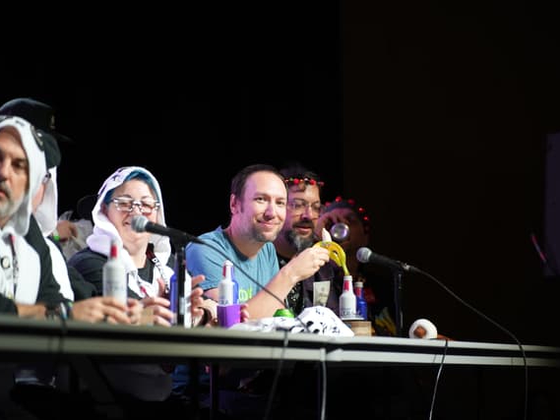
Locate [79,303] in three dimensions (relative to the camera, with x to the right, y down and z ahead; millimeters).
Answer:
(-531, 247, 4518)

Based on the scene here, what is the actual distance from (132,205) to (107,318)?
2.31 metres

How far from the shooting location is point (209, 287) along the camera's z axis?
24.8 feet

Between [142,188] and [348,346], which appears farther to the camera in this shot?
[142,188]

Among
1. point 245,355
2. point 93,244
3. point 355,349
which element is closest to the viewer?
point 245,355

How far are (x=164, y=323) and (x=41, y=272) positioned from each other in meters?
0.49

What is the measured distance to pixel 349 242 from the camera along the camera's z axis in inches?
367

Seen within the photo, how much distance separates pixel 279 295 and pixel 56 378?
1478 mm

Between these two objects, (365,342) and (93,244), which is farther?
(93,244)

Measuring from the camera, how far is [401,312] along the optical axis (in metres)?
6.68

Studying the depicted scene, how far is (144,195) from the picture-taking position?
689 centimetres

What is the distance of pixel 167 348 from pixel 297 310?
385 cm

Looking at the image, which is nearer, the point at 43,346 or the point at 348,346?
the point at 43,346

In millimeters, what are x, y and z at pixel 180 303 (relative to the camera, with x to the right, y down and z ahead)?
(-296, 279, 5087)

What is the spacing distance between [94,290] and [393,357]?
1.20 metres

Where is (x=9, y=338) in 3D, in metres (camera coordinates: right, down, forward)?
(-0.56, 0.27, 3.52)

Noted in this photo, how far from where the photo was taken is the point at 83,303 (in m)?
4.51

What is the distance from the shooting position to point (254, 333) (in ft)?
15.1

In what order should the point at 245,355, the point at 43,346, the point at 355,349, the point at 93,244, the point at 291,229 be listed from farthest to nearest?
1. the point at 291,229
2. the point at 93,244
3. the point at 355,349
4. the point at 245,355
5. the point at 43,346

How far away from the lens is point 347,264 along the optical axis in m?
9.37

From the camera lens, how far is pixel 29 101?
6450mm

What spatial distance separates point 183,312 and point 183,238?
23 centimetres

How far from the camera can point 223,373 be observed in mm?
7314
